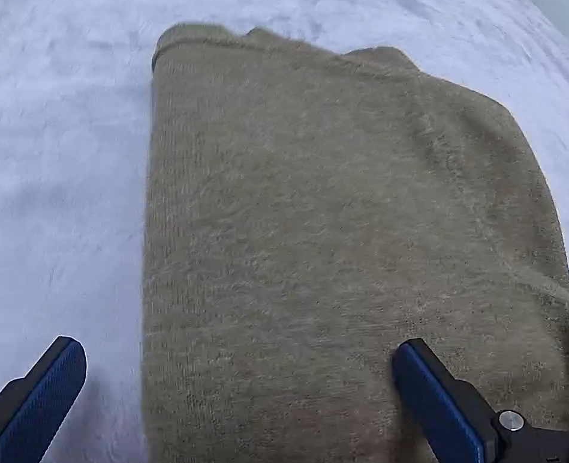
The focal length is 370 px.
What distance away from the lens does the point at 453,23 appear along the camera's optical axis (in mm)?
326

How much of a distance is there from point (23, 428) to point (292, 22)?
0.299m

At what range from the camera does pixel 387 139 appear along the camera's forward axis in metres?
0.179

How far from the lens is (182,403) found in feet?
0.344

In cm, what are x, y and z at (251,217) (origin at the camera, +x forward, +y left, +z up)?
(13.9, 1.2, 0.5)

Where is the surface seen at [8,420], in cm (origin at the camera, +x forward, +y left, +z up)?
(5.4, 5.6, -4.0)

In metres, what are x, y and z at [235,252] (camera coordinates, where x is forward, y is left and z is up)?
(0.133, 0.018, -0.008)

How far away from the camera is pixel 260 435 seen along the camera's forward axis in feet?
0.335

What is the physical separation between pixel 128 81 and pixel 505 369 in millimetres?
251

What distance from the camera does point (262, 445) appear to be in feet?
0.332

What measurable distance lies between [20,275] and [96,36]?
17.3 centimetres

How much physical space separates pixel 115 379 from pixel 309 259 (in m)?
0.089

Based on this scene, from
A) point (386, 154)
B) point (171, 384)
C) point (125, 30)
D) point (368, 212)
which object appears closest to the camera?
point (171, 384)

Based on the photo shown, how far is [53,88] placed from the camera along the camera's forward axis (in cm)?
17.9

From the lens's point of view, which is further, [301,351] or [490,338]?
[490,338]

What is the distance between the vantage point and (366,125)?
0.180 m

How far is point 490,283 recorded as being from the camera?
0.157 m

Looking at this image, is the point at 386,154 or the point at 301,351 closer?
the point at 301,351

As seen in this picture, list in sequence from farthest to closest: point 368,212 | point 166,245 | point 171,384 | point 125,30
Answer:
point 125,30
point 368,212
point 166,245
point 171,384

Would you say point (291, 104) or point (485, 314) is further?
point (291, 104)

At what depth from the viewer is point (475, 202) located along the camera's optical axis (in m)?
0.179

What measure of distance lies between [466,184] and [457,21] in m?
0.272

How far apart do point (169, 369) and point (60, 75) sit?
7.49 inches
